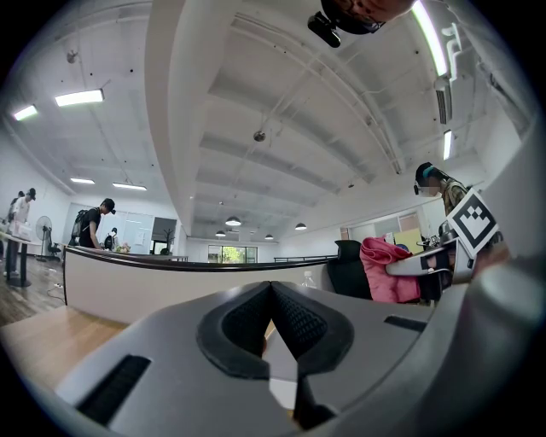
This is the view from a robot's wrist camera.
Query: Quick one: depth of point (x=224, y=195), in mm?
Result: 5012 mm, roughly.
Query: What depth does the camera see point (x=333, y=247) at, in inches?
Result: Estimated at 210.3 in.
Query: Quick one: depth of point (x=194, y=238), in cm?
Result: It's about 566.0 cm away.
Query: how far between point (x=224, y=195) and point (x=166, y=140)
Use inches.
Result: roughly 159.8 in
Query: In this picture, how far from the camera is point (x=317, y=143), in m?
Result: It's about 2.709 m away.
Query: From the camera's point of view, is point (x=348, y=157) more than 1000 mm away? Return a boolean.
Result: true
